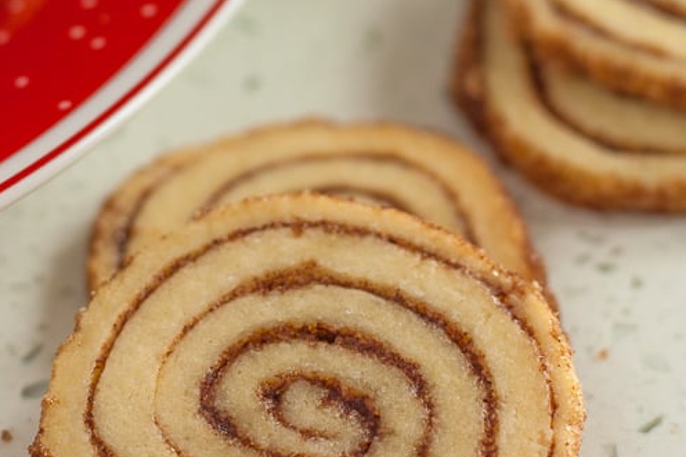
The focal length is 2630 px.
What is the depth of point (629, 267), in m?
0.320
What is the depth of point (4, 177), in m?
0.298
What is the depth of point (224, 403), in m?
0.285
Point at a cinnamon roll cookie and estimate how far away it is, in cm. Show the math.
Pixel: (314, 427)
Edge pixels: (44, 406), (576, 443)
Span in the image = sqrt((576 - 44)^2 + (443 - 406)^2) = 533 px
Real span: about 5.7 cm
Depth = focal length * real span / span in the image = 2630 * 5.7 / 533 = 28.1 cm
